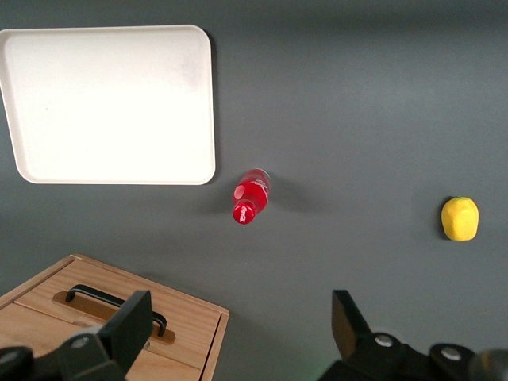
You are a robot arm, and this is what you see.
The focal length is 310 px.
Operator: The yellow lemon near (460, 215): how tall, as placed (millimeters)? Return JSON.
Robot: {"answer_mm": 43}
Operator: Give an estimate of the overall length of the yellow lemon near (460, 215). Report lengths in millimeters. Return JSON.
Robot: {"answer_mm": 75}
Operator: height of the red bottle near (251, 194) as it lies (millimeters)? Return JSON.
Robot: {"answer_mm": 183}
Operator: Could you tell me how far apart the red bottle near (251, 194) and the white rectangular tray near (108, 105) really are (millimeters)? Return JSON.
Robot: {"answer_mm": 327}
